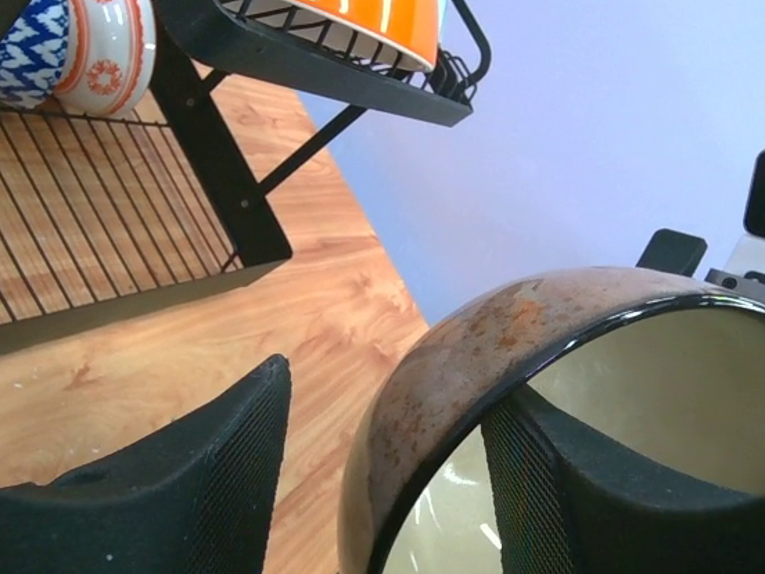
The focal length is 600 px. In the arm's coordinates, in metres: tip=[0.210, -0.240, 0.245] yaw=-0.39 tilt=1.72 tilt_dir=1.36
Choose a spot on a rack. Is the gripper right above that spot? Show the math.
Rack: pixel (2, 228)
Spot straight below the gripper: (383, 370)
Error right in the picture ≈ -0.091 m
Error up in the picture ≈ 0.196 m
Picture right, in the arm's axes = (cos(yaw), sin(yaw)) = (cos(-0.39), sin(-0.39)) = (0.925, -0.380)
Picture up, in the arm's axes = (-sin(yaw), cos(yaw)) = (0.380, 0.925)
Move = error right · picture right + error up · picture up = -0.091 · (0.925, -0.380) + 0.196 · (0.380, 0.925) = (-0.010, 0.216) m
Target = tip + move = (0.210, -0.240) + (-0.010, 0.216) = (0.200, -0.024) m
Length of the move = √((-0.010)² + 0.216²) = 0.216 m
Lined up (within 0.02 m)? 0.216 ≥ 0.02, so no
